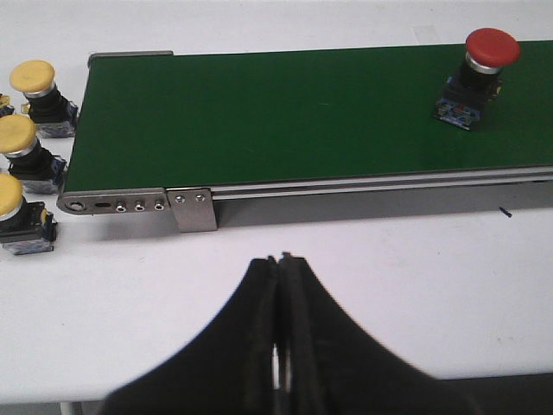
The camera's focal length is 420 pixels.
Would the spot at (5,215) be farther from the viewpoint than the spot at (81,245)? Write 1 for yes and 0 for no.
0
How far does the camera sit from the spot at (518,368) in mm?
328 millimetres
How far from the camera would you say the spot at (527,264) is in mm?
374 millimetres
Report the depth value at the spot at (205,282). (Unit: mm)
358 millimetres
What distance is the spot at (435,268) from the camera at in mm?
370 millimetres
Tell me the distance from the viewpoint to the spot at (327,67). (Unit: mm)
402 millimetres
